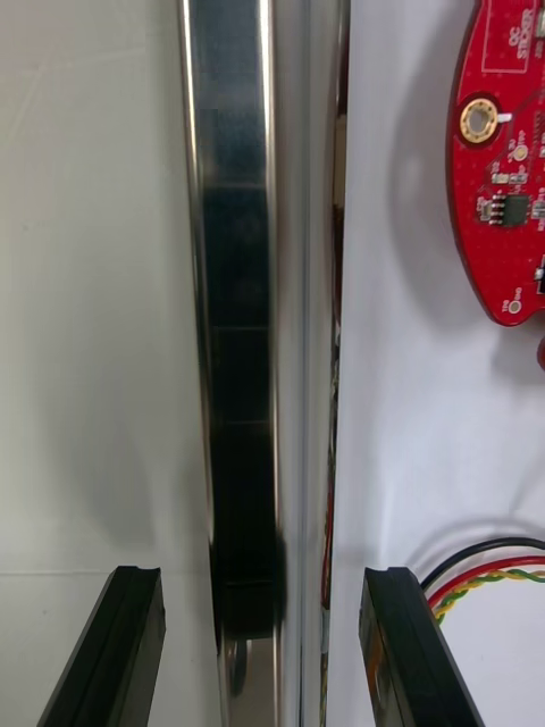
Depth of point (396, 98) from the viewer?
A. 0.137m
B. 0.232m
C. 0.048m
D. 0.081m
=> D. 0.081m
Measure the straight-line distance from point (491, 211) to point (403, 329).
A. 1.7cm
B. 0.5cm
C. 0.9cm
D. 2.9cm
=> D. 2.9cm
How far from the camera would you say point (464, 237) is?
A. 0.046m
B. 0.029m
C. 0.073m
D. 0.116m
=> C. 0.073m
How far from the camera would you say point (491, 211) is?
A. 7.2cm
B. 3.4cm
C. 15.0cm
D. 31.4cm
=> A. 7.2cm
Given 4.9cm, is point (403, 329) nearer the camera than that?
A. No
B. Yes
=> A. No
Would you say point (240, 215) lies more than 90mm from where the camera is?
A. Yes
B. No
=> B. No
